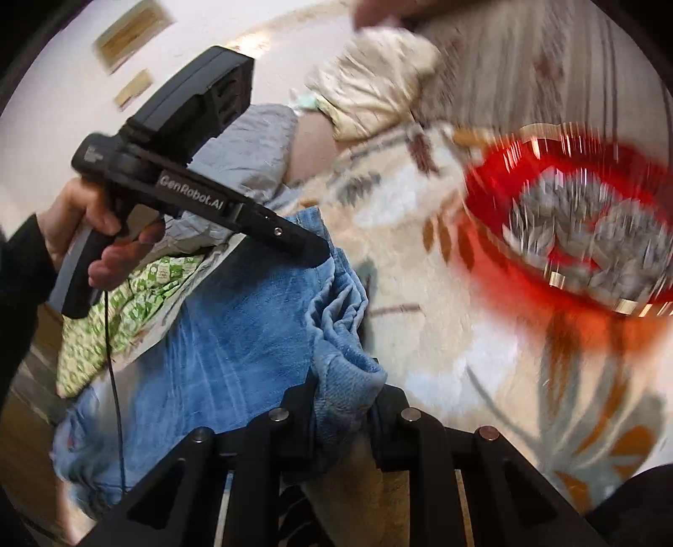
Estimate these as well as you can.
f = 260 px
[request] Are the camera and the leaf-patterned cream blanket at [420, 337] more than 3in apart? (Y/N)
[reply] Y
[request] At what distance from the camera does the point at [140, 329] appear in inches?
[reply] 18.4in
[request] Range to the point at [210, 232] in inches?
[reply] 18.9in
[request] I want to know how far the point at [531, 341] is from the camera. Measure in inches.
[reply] 4.4in
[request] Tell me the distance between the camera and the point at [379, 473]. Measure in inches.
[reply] 4.1in
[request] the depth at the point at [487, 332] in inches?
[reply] 5.1in
